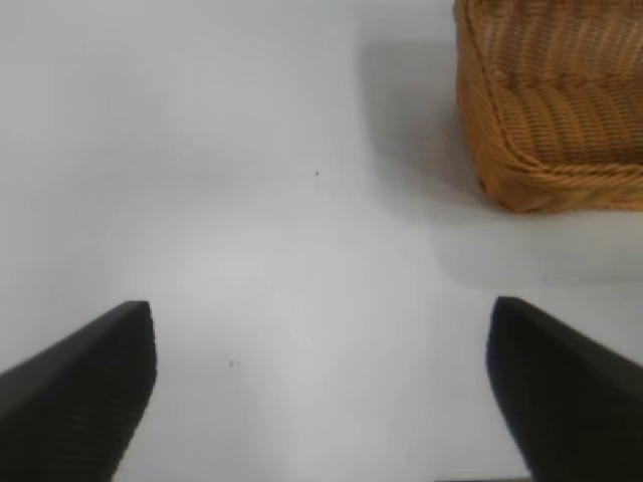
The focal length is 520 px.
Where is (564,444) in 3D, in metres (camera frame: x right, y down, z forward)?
(0.041, 0.038, 0.092)

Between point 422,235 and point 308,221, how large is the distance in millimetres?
89

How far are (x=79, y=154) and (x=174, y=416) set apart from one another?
0.232 m

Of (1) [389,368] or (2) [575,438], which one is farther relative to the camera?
(1) [389,368]

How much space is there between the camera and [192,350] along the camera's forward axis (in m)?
0.345

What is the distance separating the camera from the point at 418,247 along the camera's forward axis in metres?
0.399

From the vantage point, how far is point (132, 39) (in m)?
0.500

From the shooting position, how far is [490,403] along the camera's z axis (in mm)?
339

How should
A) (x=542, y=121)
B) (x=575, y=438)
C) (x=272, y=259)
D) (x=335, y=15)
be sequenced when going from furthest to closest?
1. (x=335, y=15)
2. (x=542, y=121)
3. (x=272, y=259)
4. (x=575, y=438)

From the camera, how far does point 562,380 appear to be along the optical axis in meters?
0.092

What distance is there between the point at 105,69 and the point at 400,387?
379 mm

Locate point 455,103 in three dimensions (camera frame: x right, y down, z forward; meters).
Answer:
(0.118, -0.115, 0.483)

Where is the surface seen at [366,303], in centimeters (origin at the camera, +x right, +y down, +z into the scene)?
(2.7, 5.5, 37.1)

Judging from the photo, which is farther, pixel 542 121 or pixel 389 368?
pixel 542 121

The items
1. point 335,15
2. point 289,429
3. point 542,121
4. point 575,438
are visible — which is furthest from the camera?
point 335,15

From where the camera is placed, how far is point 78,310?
0.357 meters

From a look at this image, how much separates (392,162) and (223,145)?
0.144m

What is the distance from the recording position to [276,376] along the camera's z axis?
33.9 centimetres

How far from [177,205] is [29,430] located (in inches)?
13.54

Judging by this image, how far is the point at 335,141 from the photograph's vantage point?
452mm

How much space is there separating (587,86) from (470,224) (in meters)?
0.188

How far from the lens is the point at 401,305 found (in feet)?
1.220

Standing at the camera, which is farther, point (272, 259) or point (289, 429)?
point (272, 259)
